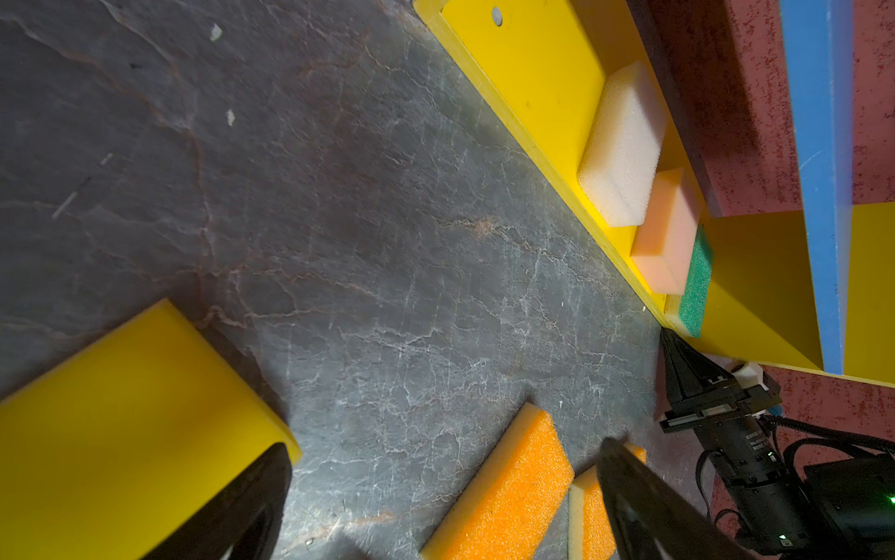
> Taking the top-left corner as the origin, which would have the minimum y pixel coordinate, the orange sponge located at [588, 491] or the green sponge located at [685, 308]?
the green sponge
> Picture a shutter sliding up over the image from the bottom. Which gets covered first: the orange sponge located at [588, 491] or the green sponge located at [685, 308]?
the orange sponge
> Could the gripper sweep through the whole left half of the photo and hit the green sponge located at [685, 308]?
no
